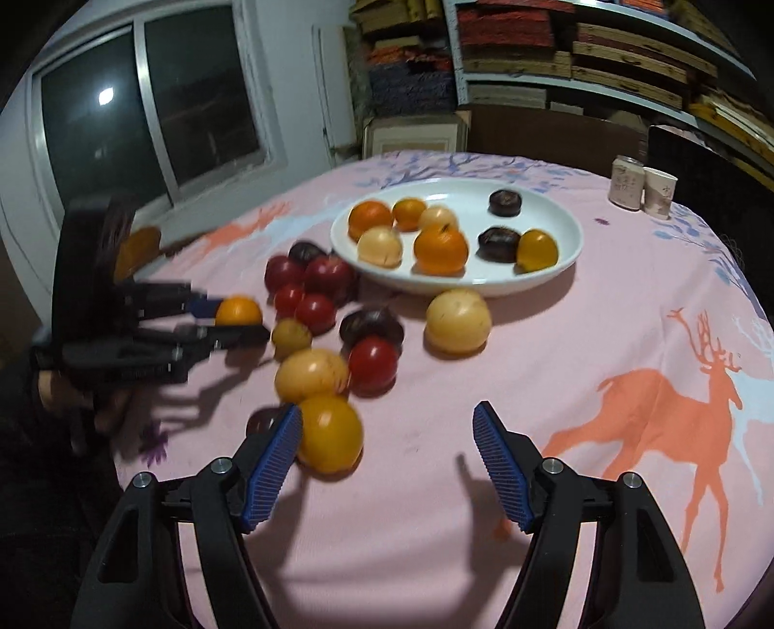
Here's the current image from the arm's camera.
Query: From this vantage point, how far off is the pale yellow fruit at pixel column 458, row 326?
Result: 17.6 centimetres.
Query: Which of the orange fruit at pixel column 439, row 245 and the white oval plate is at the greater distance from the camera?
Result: The white oval plate.
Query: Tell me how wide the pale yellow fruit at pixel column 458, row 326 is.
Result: 4.1 centimetres.
